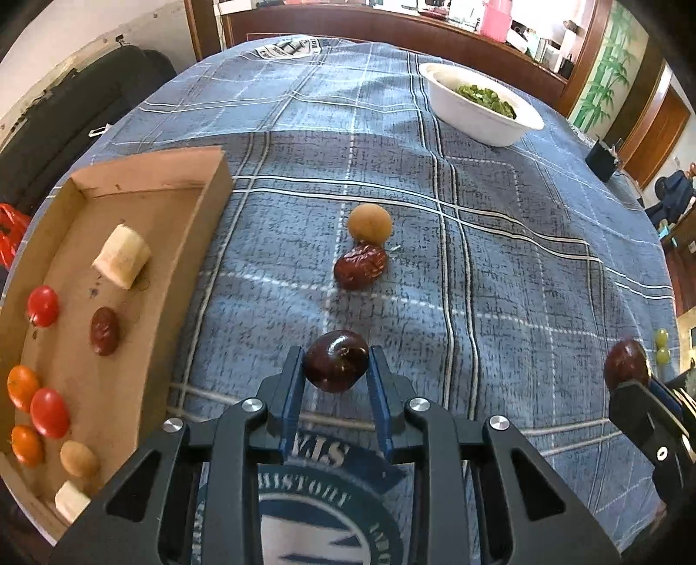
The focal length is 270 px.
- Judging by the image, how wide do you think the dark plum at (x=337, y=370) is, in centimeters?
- Somewhere near 3.0 cm.
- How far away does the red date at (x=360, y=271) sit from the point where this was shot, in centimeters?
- The red date at (x=360, y=271) sits about 14.1 cm away.
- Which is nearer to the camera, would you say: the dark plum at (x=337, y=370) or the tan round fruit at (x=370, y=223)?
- the dark plum
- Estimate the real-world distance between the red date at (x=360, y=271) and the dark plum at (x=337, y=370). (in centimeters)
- approx 5.6 cm
